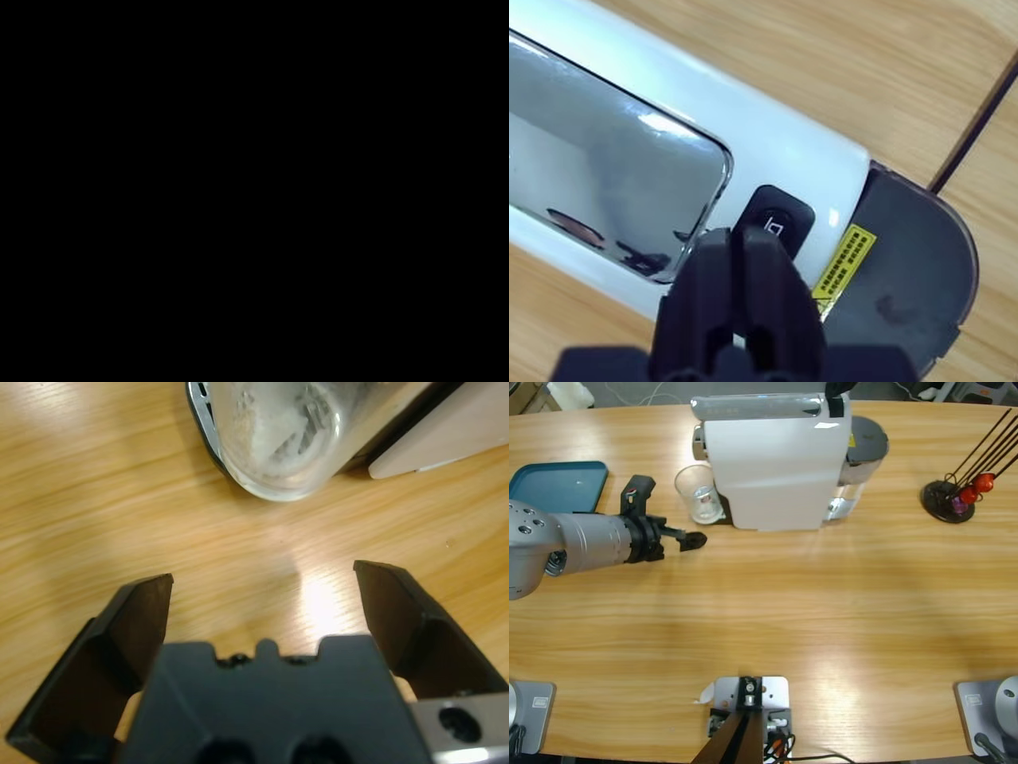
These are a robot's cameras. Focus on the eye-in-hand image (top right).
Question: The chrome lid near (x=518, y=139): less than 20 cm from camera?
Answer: Yes

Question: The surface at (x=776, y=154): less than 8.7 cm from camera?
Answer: No

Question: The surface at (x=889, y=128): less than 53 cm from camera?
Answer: Yes

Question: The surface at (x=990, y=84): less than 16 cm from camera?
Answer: No

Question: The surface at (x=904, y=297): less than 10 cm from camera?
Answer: No

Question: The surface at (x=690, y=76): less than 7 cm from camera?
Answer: No

